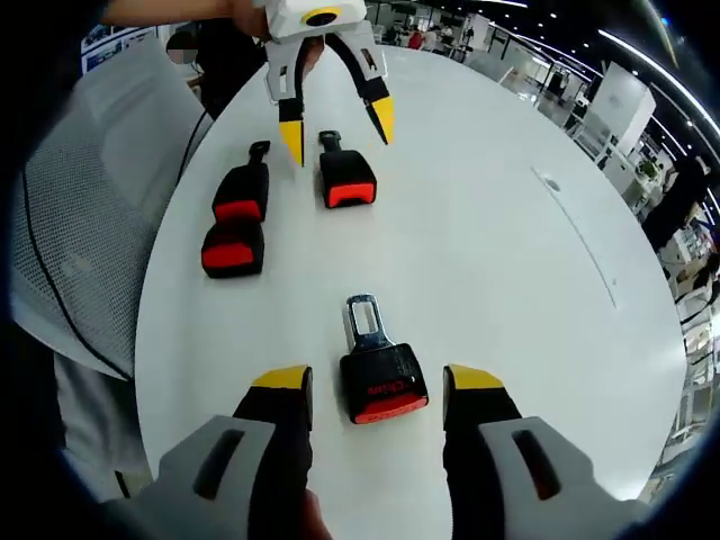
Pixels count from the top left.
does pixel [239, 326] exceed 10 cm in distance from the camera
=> yep
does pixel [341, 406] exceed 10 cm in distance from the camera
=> yep
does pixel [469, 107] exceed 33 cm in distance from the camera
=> yep
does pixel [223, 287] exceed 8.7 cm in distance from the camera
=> yep
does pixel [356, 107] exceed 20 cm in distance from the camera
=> yep
